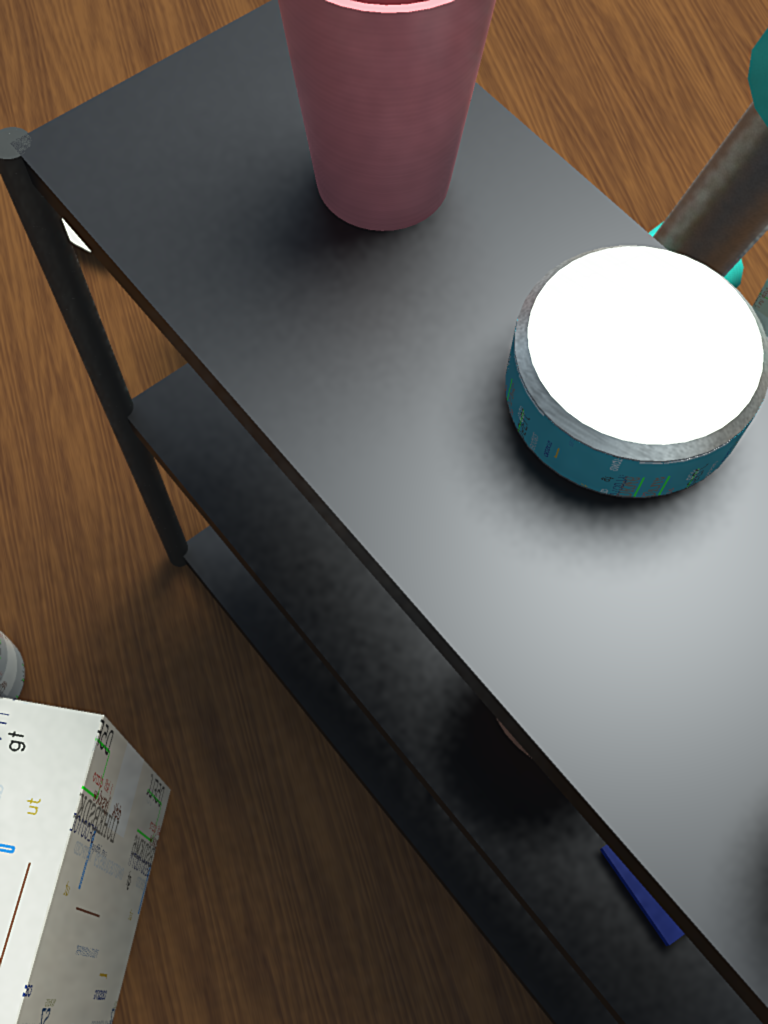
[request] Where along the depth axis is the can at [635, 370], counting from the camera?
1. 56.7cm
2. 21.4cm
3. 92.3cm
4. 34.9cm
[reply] 4
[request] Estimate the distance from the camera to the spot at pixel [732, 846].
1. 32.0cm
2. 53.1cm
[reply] 1
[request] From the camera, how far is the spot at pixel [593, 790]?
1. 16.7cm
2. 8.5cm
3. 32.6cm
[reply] 3
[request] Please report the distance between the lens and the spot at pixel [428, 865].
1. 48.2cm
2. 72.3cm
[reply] 2
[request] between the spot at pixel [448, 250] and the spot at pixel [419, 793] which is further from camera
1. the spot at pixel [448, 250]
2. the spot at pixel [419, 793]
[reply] 2
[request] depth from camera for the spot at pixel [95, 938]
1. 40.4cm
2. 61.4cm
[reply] 2
